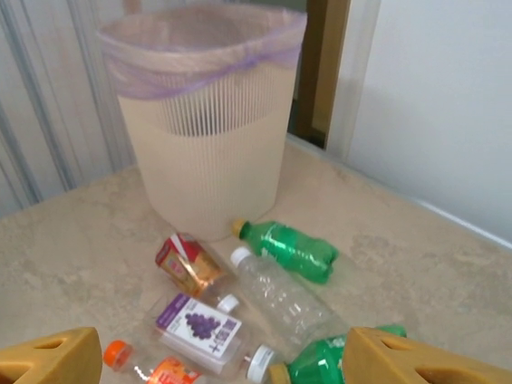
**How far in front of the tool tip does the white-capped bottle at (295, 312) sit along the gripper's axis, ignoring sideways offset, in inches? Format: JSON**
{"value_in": 9.9}

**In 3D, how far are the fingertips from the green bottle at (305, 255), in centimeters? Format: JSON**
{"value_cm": 42.1}

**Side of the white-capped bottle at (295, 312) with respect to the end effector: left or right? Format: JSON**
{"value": "right"}

